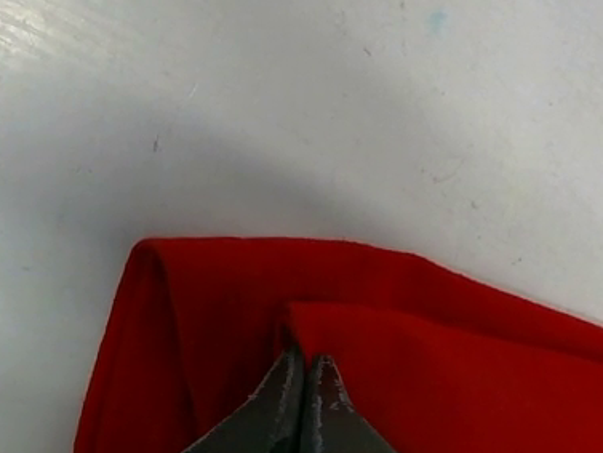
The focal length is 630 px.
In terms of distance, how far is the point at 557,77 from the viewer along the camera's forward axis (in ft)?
0.63

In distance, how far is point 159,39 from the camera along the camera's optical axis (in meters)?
0.14

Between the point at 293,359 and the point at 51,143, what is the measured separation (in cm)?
7.0

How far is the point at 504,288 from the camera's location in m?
0.20

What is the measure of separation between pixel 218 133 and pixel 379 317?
0.207 feet

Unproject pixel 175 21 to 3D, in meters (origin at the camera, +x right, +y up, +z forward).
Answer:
(-0.028, 0.045, 0.146)

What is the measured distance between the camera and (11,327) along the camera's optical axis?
0.465ft

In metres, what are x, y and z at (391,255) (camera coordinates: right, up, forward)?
(0.025, -0.008, 0.171)

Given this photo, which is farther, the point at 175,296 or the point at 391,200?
the point at 391,200

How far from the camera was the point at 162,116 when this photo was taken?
0.15m

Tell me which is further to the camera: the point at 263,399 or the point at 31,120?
the point at 31,120

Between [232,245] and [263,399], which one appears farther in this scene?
[232,245]

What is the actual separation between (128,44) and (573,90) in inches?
5.20

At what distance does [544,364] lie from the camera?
0.19 meters

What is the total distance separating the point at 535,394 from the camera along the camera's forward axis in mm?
188

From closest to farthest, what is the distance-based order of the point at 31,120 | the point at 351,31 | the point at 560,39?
1. the point at 31,120
2. the point at 351,31
3. the point at 560,39

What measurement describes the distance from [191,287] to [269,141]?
0.134 feet

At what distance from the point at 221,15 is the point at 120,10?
0.02 metres

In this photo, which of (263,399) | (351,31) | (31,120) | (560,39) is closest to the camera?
(263,399)

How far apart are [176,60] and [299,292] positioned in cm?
6.3

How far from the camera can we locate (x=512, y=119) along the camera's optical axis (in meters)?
0.19

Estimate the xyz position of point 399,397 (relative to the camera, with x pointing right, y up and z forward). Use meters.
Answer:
(0.027, -0.047, 0.168)

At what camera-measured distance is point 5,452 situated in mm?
145
